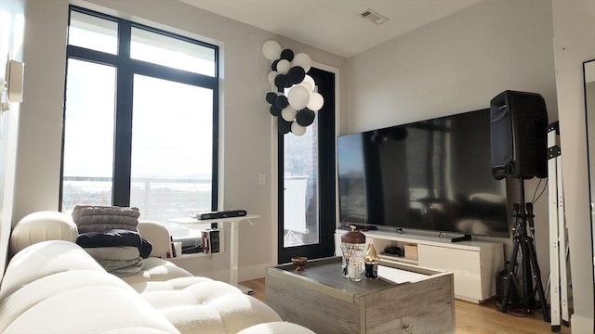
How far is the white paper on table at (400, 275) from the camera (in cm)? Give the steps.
Edges: (378, 268), (427, 278)
True size ≈ 28.4 cm
Size in the image = √((427 - 378)² + (278 - 268)²) = 50 px
Focal length ≈ 350 px
Distance = focal length · true size / size in the image = 350 · 28.4 / 50 = 198.8 cm
